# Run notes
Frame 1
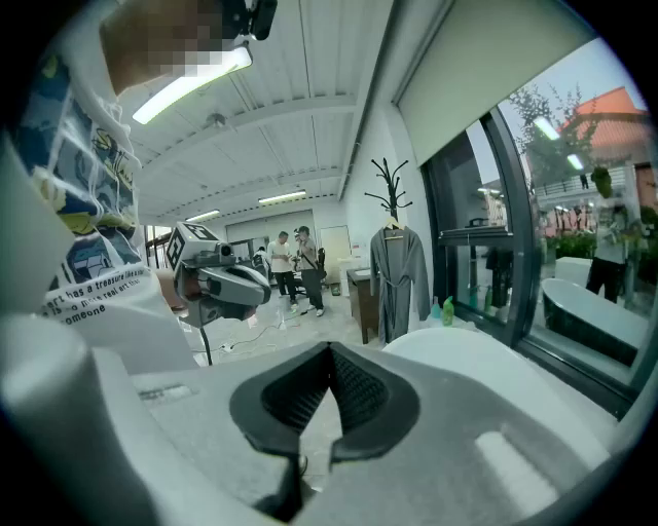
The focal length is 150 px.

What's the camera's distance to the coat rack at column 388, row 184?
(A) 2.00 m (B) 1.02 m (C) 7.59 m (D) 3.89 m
(B) 1.02 m
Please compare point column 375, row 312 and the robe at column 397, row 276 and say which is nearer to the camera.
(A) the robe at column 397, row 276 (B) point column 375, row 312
(A) the robe at column 397, row 276
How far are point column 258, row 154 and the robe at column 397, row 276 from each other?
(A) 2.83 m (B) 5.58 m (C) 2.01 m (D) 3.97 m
(A) 2.83 m
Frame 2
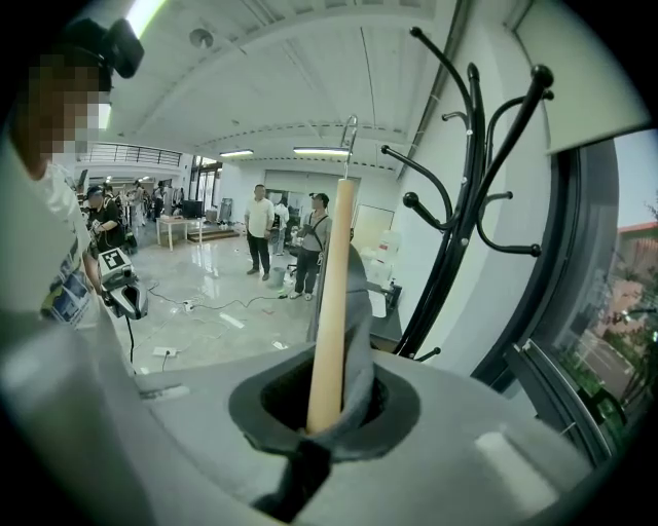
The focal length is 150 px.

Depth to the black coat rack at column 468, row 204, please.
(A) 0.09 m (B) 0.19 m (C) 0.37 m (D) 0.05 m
(B) 0.19 m
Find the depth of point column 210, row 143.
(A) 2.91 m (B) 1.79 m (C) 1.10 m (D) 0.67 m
(A) 2.91 m
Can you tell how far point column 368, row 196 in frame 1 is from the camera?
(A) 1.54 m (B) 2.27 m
(B) 2.27 m
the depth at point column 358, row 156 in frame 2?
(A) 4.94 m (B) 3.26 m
(B) 3.26 m
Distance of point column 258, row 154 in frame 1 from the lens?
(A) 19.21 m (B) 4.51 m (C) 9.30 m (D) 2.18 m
(D) 2.18 m
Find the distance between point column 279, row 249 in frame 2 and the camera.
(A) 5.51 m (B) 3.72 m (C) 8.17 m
(B) 3.72 m
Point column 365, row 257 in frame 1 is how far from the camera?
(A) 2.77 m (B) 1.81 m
(A) 2.77 m
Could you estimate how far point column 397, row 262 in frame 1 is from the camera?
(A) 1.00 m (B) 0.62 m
(A) 1.00 m
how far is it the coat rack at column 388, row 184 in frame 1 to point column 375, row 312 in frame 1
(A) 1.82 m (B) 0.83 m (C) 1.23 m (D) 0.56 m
(C) 1.23 m
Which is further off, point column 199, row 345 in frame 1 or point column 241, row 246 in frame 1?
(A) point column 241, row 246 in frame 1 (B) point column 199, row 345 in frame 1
(A) point column 241, row 246 in frame 1
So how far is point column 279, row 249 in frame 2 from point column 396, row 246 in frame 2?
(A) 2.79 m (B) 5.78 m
(A) 2.79 m
